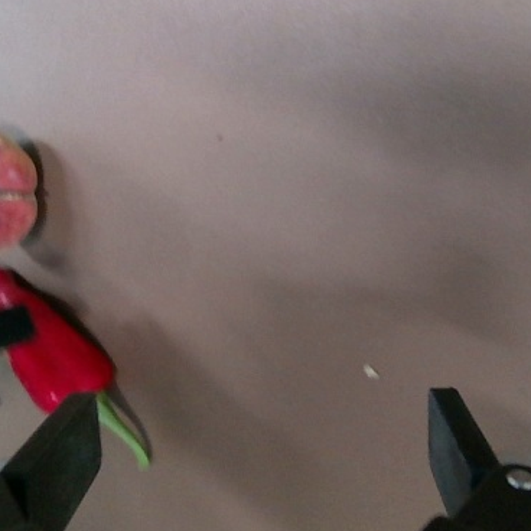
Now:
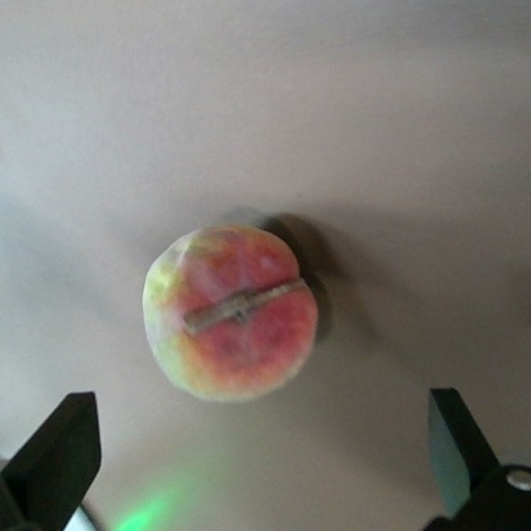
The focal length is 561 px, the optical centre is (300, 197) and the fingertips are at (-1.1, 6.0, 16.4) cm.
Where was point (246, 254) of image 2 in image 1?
[0, 163]
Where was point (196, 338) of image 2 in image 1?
out of view
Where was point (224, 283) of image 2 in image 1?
out of view
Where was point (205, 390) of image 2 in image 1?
out of view
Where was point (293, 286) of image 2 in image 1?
[25, 198]
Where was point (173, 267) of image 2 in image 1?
out of view
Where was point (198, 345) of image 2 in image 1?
out of view
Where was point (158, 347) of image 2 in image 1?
out of view
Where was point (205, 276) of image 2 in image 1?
out of view
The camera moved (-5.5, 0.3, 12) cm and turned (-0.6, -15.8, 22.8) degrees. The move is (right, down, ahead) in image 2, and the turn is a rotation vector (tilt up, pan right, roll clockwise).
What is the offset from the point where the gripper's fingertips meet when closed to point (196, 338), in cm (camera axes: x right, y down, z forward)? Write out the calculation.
Match in image 1: out of view, so can't triangulate
Depth by eye ≈ 22.5 cm
Right of the camera = (x - centre x) · depth / focal length = (196 - 300) · 22.5 / 561 = -4.2 cm
Down from the camera = (y - centre y) · depth / focal length = (338 - 197) · 22.5 / 561 = 5.7 cm
From the fingertips = (right, down, depth) - fingertips = (-4.2, 5.7, 22.5) - (-1.1, 6.0, 16.4) = (-3.1, -0.3, 6.1) cm
Between the fingers? no
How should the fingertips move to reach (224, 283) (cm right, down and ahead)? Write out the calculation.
Match in image 1: out of view, so can't triangulate
Depth by eye ≈ 23.1 cm
Right of the camera = (x - centre x) · depth / focal length = (224 - 300) · 23.1 / 561 = -3.1 cm
Down from the camera = (y - centre y) · depth / focal length = (283 - 197) · 23.1 / 561 = 3.5 cm
From the fingertips = (right, down, depth) - fingertips = (-3.1, 3.5, 23.1) - (-1.1, 6.0, 16.4) = (-2.0, -2.5, 6.7) cm
Between the fingers? no
